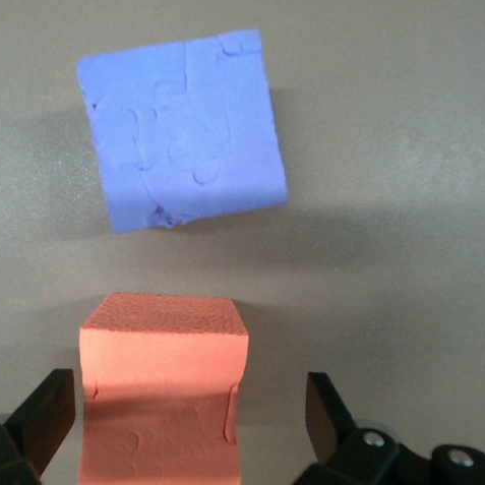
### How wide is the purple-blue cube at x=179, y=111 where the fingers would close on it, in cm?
5.9

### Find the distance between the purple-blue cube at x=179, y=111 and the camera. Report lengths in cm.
13.0

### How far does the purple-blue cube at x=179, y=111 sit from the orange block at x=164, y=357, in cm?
8.4

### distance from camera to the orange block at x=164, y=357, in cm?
13.8

